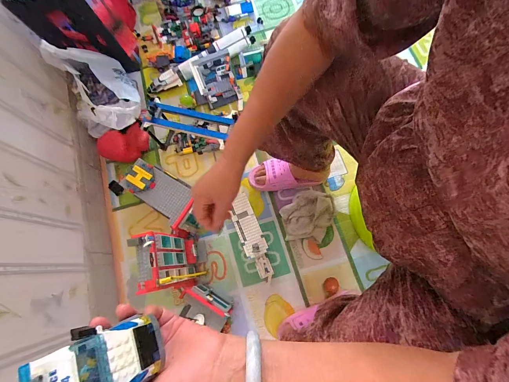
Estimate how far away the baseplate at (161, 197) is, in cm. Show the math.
Edge pixels: (131, 165), (191, 215)
True size ≈ 22.0 cm
Size in the image = sqrt((191 - 131)^2 + (215 - 165)^2) = 78 px
Focal length ≈ 250 px
Distance from the camera = focal length * true size / size in the image = 250 * 22.0 / 78 = 70.5 cm
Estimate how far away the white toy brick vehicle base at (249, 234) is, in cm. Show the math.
Edge pixels: (236, 196), (268, 281)
True size ≈ 26.6 cm
Size in the image = sqrt((268 - 236)^2 + (281 - 196)^2) = 91 px
Distance from the camera = focal length * true size / size in the image = 250 * 26.6 / 91 = 73.1 cm
